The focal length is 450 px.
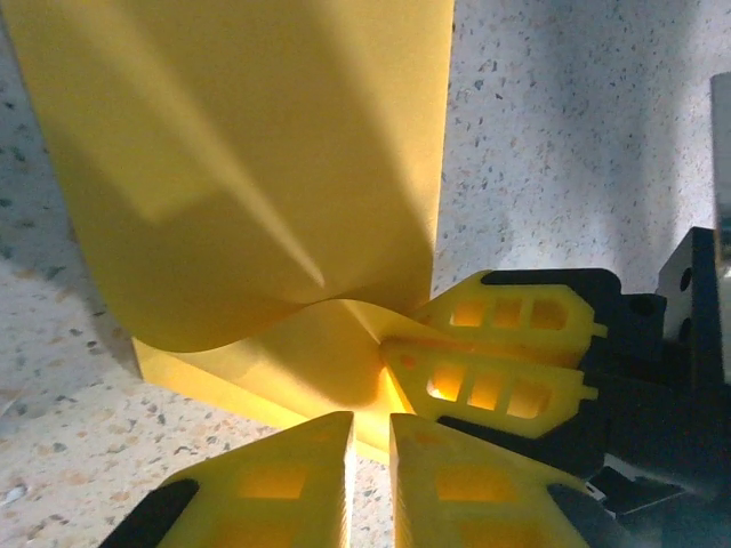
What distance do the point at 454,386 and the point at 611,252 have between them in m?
0.17

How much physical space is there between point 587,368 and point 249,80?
0.11m

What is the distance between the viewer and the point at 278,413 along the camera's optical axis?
12.8 cm

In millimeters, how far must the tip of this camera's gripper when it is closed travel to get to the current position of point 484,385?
40

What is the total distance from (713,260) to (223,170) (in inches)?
4.91

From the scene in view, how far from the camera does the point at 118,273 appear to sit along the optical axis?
93 millimetres

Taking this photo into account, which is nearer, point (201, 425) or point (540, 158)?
point (201, 425)

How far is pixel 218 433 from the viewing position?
0.12 m

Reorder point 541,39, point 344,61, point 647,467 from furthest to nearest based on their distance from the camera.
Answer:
1. point 541,39
2. point 344,61
3. point 647,467

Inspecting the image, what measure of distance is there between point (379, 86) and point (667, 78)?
0.21 m

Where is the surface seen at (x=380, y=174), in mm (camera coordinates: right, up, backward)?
(4, 29, -129)

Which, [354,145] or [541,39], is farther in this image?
[541,39]

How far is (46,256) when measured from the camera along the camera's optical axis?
84 mm

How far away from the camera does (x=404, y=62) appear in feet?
0.41

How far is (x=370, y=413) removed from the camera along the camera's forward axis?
137mm

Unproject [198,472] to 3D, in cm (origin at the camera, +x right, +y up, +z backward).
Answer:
(-2.5, -3.0, -6.7)

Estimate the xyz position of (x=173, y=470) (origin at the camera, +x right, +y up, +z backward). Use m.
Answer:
(-0.050, -0.051, -0.113)

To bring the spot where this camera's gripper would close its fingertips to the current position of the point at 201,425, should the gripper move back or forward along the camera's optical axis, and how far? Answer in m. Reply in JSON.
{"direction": "forward", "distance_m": 0.022}

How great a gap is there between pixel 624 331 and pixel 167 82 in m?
0.12

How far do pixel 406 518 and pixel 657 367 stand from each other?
0.279ft

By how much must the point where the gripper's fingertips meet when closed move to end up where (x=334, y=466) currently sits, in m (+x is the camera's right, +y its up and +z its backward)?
(-0.006, 0.005, 0.025)

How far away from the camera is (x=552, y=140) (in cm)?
18.3

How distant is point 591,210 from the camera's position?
8.76 inches

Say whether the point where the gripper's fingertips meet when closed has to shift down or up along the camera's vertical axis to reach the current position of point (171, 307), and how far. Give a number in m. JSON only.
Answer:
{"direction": "up", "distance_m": 0.026}

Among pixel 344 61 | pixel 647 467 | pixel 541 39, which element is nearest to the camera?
pixel 647 467

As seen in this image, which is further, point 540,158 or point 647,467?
point 540,158

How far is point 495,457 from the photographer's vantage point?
7.1cm
